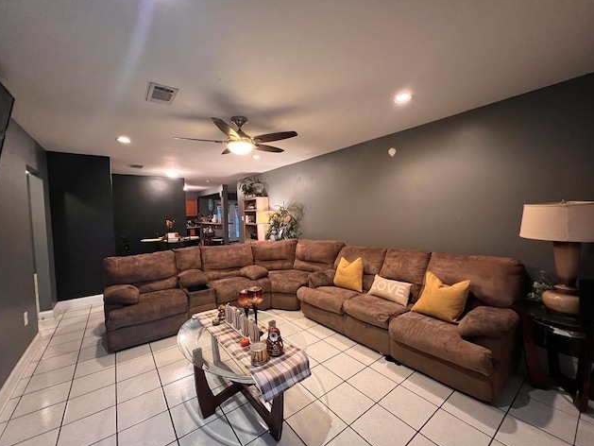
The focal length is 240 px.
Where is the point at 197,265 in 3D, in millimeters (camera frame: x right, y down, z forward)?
(-1581, 667, 3895)

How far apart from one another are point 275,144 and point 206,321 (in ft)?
9.03

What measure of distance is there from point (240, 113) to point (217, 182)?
234 inches

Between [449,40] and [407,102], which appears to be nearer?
[449,40]

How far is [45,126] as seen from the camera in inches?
113

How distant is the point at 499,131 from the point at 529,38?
115cm

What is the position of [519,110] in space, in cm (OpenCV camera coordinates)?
(220, -112, 242)

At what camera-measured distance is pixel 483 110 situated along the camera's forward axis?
8.63 feet

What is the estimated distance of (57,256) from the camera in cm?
402

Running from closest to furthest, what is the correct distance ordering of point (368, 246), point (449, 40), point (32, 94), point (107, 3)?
point (107, 3) → point (449, 40) → point (32, 94) → point (368, 246)

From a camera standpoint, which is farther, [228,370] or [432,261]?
[432,261]

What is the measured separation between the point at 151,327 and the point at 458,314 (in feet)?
10.9

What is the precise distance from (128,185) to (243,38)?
21.5 feet

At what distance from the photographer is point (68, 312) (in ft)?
13.0

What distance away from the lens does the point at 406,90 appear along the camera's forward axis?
2239mm

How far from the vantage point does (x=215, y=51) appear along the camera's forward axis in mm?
1650

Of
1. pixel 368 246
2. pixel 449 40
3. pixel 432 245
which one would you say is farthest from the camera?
pixel 368 246

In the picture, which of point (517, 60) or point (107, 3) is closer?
point (107, 3)

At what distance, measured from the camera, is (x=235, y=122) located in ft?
8.85

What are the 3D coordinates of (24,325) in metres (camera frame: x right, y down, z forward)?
(-2.92, 1.09, 2.61)

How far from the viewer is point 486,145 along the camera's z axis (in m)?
2.64

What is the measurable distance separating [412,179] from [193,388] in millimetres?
3399

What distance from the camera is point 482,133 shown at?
2.66m
